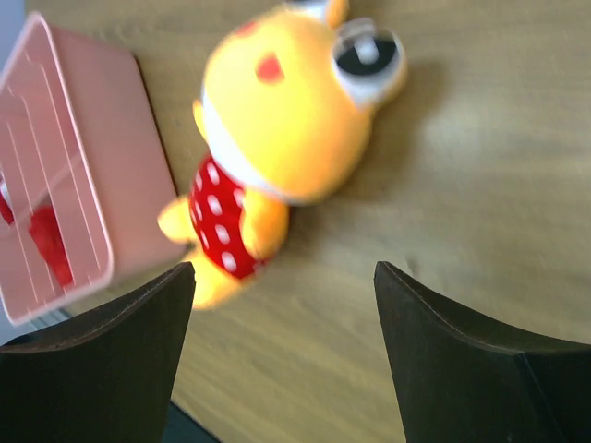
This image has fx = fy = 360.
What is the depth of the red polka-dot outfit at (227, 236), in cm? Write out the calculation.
Actual size: about 8.0 cm
Edges: (203, 161), (241, 279)
Apparent size = sqrt((241 - 203)^2 + (279 - 161)^2) = 124 px
Depth = focal length * actual size / apparent size = 360 * 8.0 / 124 = 23.2 cm
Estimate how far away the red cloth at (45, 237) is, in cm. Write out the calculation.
Actual size: about 8.0 cm
Edges: (37, 208), (58, 282)
Apparent size = sqrt((58 - 37)^2 + (282 - 208)^2) = 77 px
Depth = focal length * actual size / apparent size = 360 * 8.0 / 77 = 37.4 cm
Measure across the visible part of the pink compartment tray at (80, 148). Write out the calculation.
Actual size: about 22.3 cm
Edges: (91, 40), (91, 293)
Apparent size = 293 - 40 = 253 px
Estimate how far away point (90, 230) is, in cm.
32.8
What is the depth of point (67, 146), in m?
0.336
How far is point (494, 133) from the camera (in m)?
0.192
